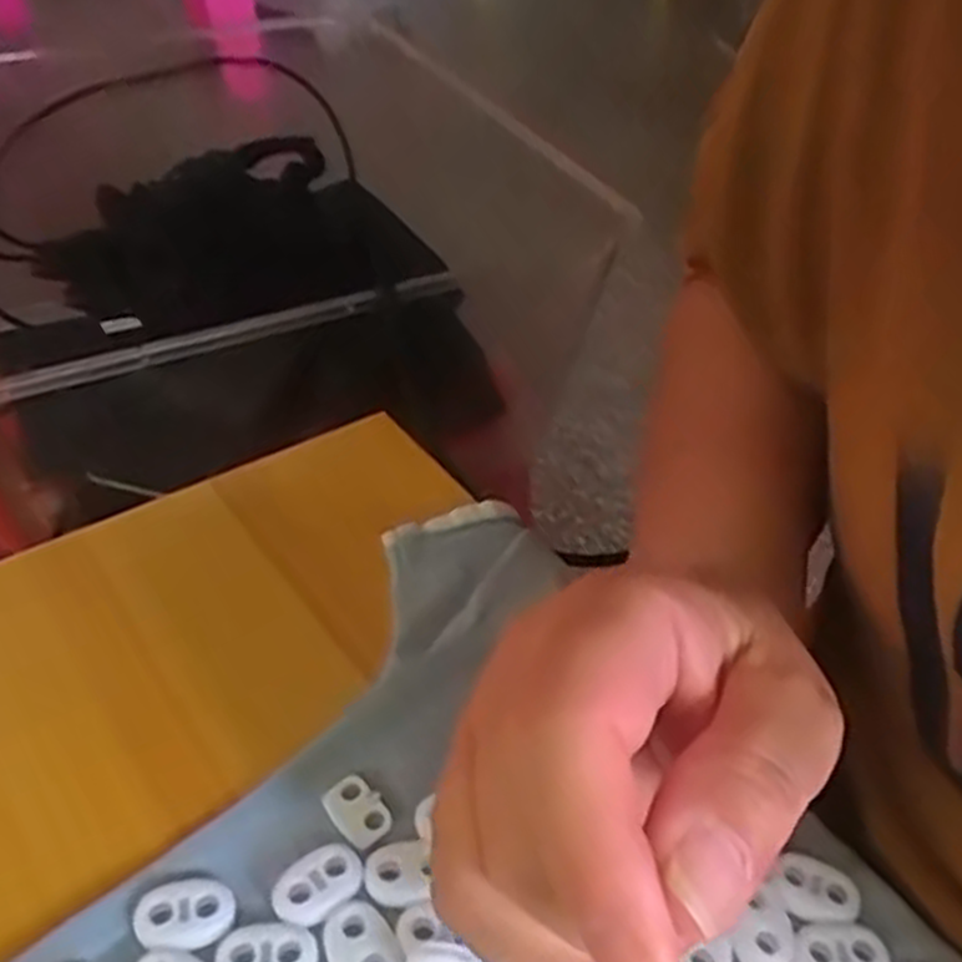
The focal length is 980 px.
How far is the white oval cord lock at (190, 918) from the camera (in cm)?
22.5
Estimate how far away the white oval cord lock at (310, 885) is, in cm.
23.3
